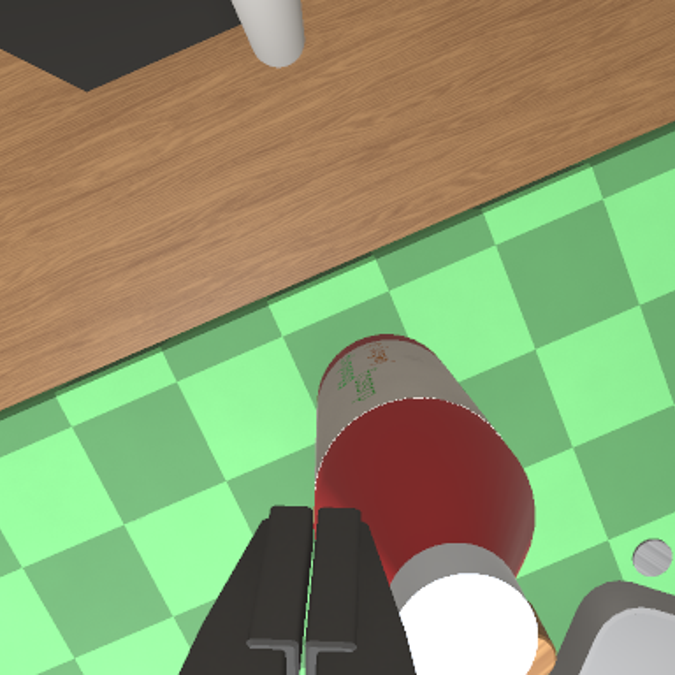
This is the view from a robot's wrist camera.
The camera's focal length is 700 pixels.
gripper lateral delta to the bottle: 22 mm right
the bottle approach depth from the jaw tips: 44 mm
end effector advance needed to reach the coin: 154 mm
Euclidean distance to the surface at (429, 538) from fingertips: 59 mm
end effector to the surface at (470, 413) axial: 85 mm
